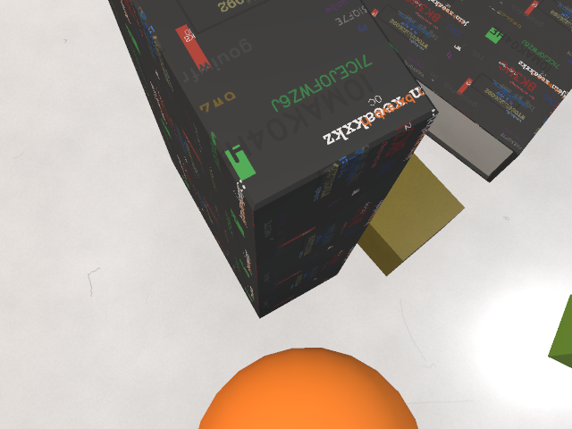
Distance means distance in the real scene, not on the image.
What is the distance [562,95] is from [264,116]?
0.197m

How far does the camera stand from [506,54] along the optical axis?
0.269m

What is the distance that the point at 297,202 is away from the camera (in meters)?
0.120

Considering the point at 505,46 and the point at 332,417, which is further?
the point at 505,46

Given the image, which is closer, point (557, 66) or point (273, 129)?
point (273, 129)

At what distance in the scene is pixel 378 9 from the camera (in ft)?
0.896

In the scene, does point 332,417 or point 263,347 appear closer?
point 332,417

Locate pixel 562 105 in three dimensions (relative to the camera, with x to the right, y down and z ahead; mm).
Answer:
(135, -53, 303)

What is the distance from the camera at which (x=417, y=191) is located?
25.2 cm

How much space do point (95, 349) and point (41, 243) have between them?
0.175ft

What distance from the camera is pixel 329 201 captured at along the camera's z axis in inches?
5.28

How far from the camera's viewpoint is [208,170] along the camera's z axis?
147 mm

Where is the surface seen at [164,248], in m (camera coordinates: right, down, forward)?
(-0.054, 0.015, 0.277)

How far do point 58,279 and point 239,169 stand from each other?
0.620ft

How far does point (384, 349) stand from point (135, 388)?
0.107 metres

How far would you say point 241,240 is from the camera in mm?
159

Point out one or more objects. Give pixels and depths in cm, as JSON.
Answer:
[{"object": "block", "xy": [408, 216], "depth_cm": 24.9}]

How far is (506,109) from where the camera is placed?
26.2cm
